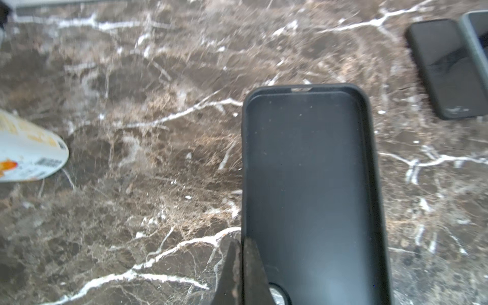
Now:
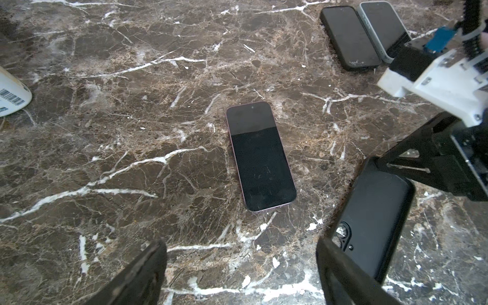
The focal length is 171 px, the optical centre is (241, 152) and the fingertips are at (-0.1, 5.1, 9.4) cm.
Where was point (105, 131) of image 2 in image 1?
[148, 199]
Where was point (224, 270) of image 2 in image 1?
out of view
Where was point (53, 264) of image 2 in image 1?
out of view
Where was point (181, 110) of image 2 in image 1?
[230, 174]
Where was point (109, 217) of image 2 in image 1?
out of view
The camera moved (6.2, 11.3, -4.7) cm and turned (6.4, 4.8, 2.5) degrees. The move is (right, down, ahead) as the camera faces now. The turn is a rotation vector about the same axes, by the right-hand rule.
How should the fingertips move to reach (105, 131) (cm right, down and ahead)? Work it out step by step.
Match in image 1: (148, 199)
Lens distortion: small
With the camera's turn undone = (148, 199) rotated by (-6.4, -4.8, -2.5) degrees = (127, 228)
Parallax in y = 228 - 131 = 97 px
Pixels from centre = 228 - 152 = 76 px
Depth = (focal length * move down - pixels from centre * move ahead) / parallax = (171 * 11.3 - 76 * (-4.7)) / 97 = (1932.3 - (-357.2)) / 97 = 2289.5 / 97 = 23.6 cm
Right of the camera ≈ -18.8 cm
Down from the camera ≈ -2.7 cm
Offset = (right, down, depth) - fingertips = (-18.8, -2.7, 23.6) - (-0.1, 5.1, 9.4) = (-18.7, -7.8, 14.2) cm
Is that point where the fingertips would close? no
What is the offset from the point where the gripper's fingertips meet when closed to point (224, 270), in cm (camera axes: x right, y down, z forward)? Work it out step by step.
Match in image 1: out of view, so can't triangulate
Depth by eye ≈ 19.8 cm
Right of the camera ≈ -2.0 cm
Down from the camera ≈ 12.8 cm
Offset = (right, down, depth) - fingertips = (-2.0, 12.8, 19.8) - (-0.1, 5.1, 9.4) = (-1.9, 7.7, 10.4) cm
Is that point where the fingertips would close? no
